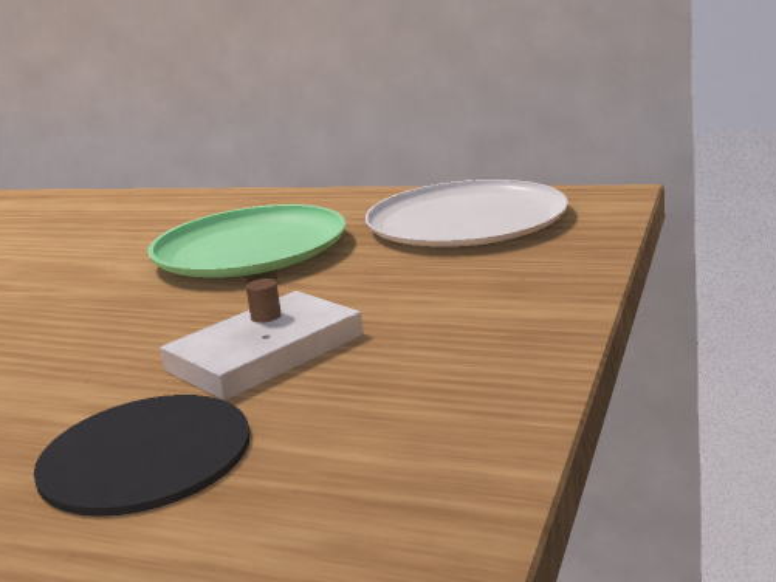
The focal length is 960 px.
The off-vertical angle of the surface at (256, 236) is 90°.
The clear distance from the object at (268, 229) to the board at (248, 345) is 62 mm.
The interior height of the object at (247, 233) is 11 mm.
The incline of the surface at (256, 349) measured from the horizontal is 1°.
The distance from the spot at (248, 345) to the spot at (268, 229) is 243 mm.
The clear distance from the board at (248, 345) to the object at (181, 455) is 5 mm.
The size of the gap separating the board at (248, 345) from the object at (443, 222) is 111 mm.
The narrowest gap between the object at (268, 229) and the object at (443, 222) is 16 mm.
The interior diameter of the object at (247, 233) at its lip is 138 mm.
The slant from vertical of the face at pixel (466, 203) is 90°.
